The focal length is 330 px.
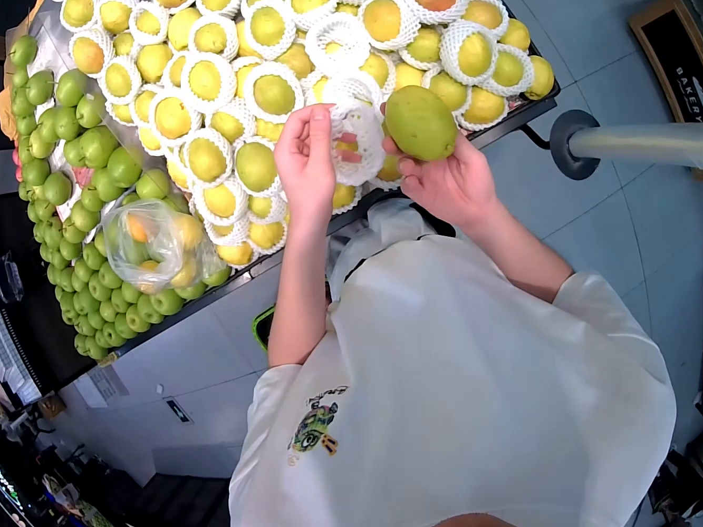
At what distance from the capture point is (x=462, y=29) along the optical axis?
0.335m

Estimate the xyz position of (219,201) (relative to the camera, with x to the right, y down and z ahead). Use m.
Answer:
(-0.212, -0.096, 0.483)

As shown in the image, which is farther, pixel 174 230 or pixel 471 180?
pixel 174 230

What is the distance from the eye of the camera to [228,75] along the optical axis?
38.8 centimetres

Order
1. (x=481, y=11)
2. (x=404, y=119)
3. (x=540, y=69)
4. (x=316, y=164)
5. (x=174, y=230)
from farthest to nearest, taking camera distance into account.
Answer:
(x=174, y=230)
(x=540, y=69)
(x=481, y=11)
(x=316, y=164)
(x=404, y=119)

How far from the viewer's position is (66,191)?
1.799ft

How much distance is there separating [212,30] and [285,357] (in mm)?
499

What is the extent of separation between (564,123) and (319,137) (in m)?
0.401

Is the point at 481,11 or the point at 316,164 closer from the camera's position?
the point at 316,164

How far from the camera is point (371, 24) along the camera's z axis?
1.164 feet

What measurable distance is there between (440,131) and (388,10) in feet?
0.810

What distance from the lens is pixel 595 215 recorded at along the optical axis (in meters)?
1.254

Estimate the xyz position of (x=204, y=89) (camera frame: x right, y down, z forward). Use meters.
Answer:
(-0.217, -0.248, 0.387)

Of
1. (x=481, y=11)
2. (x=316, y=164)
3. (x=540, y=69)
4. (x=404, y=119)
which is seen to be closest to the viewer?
(x=404, y=119)

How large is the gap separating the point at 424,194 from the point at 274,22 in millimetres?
315

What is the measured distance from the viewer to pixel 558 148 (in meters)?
0.417

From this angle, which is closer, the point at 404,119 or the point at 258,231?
the point at 404,119

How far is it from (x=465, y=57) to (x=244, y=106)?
326mm

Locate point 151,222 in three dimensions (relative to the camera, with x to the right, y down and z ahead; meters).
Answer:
(-0.381, -0.068, 0.529)

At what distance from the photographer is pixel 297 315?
1.336 feet

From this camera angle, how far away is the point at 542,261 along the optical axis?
377 millimetres

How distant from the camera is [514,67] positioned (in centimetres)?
38.9

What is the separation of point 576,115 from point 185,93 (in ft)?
2.039
